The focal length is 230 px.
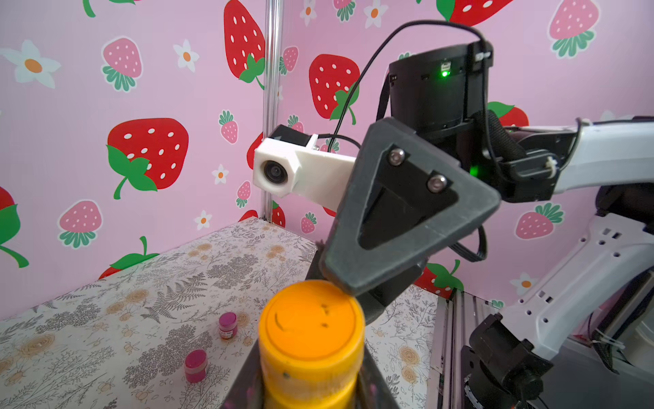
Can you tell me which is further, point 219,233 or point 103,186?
point 219,233

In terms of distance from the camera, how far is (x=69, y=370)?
0.358 metres

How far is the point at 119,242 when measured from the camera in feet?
1.815

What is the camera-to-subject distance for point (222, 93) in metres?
0.660

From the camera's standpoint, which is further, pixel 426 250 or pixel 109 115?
pixel 109 115

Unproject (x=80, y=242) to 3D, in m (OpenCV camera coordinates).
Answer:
(-0.513, 0.061, 0.490)

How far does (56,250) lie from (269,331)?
0.653 m

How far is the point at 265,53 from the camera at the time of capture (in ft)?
2.425

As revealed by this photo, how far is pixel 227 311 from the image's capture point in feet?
1.620

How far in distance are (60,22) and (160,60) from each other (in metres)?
0.154

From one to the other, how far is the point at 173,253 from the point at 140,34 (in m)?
0.488

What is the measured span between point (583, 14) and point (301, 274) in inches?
29.51

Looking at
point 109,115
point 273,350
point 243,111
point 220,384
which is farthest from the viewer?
point 243,111

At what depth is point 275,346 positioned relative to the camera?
63 millimetres

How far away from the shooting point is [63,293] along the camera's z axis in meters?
0.489

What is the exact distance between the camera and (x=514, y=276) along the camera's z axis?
570 millimetres

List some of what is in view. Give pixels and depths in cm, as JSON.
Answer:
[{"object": "orange paint jar", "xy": [311, 353], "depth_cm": 6.1}, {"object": "lid", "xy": [309, 315], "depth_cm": 7.1}]

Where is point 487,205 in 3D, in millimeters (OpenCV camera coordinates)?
(64, -2, 87)
